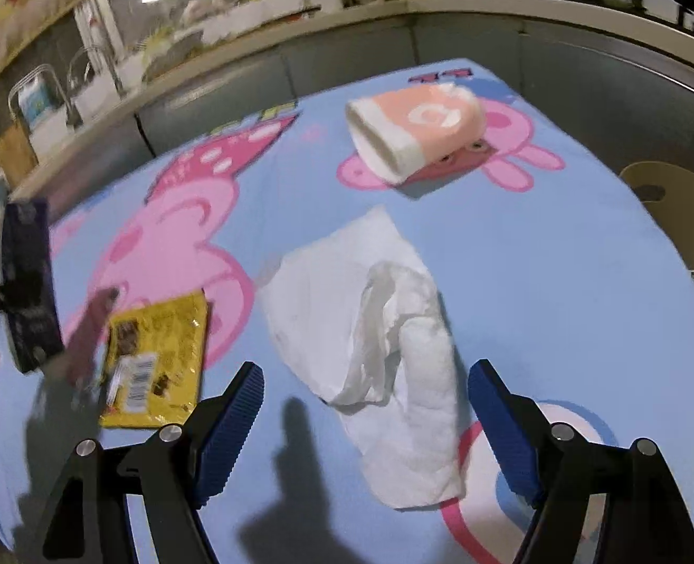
### Which would the camera see as farther away: the surface at column 241, row 266 or the crumpled white tissue at column 378, row 341? Answer in a sentence.
Comparing how far the surface at column 241, row 266 and the crumpled white tissue at column 378, row 341 are from the camera, the farther is the surface at column 241, row 266.

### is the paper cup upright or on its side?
on its side

### How far back from the lens is the surface at column 96, row 263? Use mm. Answer in a sentence.
From the look of it, the surface at column 96, row 263 is 276 mm from the camera.

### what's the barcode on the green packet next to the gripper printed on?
The packet with the barcode is yellow, not green, and the barcode is on a white patch.

### Camera distance of the point at column 573, row 283? Use mm. Answer in a sentence.
The estimated depth of the point at column 573, row 283 from the camera is 129 mm.

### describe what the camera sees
A two-jaw gripper over a blue cartoon-print surface with a crumpled white tissue between its jaws, a yellow packet to the left, a cup further back, and a dark object at the left edge.

### The pink-and-white paper cup at column 415, row 132 is how far from the camera? Use mm. Answer in a sentence.
The depth of the pink-and-white paper cup at column 415, row 132 is 182 mm.

